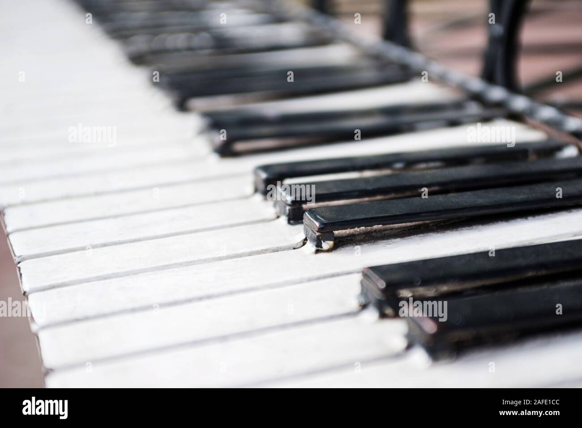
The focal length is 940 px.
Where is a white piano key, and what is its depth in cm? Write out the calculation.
Pixel: (244, 357)
Endpoints: (49, 383), (404, 331)
Size in pixels = √((404 - 49)² + (383 - 331)²) = 359 px
True size ≈ 5.1 cm
Distance from the camera = focal length × true size / size in pixels = 940 × 5.1 / 359 = 13.4 cm
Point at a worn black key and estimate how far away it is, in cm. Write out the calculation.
Pixel: (403, 162)
Endpoints: (254, 175), (566, 145)
Size in pixels = √((566 - 254)² + (175 - 145)²) = 313 px
True size ≈ 6.5 cm
Distance from the camera = focal length × true size / size in pixels = 940 × 6.5 / 313 = 19.5 cm
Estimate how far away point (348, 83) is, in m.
0.265
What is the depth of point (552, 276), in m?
0.147
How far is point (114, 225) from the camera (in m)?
0.174
